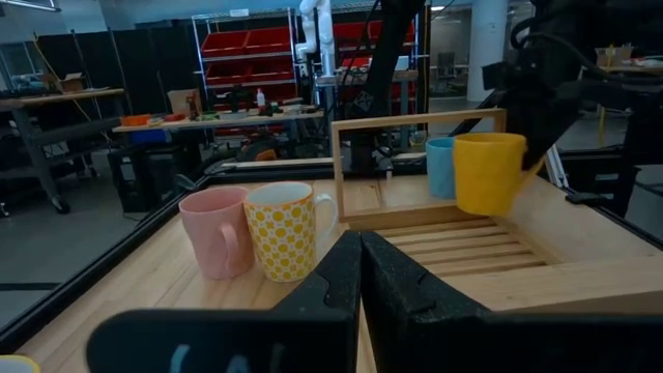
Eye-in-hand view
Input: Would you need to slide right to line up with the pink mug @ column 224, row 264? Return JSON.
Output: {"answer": false}
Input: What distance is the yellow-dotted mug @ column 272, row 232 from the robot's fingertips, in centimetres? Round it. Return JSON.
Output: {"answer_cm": 28}
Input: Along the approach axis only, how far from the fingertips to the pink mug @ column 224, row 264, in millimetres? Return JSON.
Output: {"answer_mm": 263}
